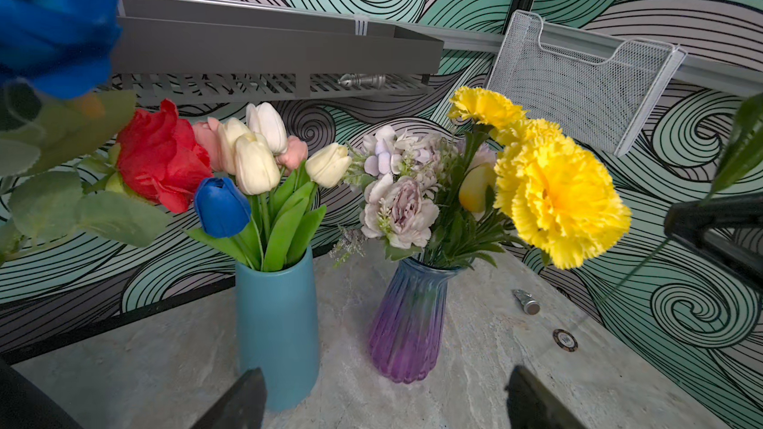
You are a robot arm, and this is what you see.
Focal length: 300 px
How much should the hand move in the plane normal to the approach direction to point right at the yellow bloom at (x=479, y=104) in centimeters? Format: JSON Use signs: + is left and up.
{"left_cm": -8.1, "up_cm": 4.4}

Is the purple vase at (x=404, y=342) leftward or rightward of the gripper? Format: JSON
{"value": "right"}

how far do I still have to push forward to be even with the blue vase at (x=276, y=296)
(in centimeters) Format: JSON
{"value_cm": 15.7}

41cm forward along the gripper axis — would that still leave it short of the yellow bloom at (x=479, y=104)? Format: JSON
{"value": false}

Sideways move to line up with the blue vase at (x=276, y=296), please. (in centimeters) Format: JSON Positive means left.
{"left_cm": 10.4}

